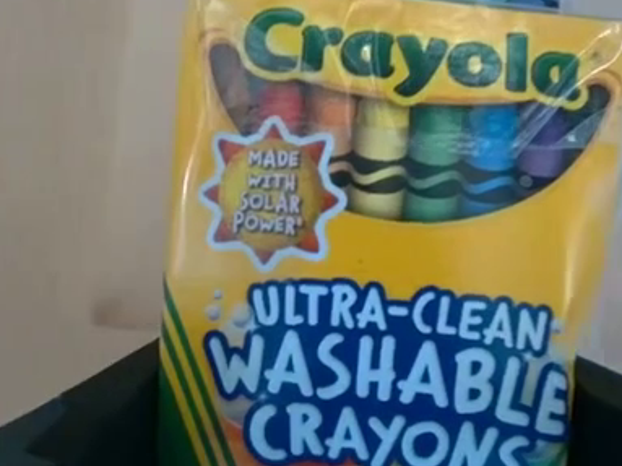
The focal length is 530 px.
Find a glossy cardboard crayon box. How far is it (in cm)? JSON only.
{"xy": [390, 263], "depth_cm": 7.9}
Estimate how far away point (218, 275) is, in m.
0.081
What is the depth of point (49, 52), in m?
0.183
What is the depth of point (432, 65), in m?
0.080
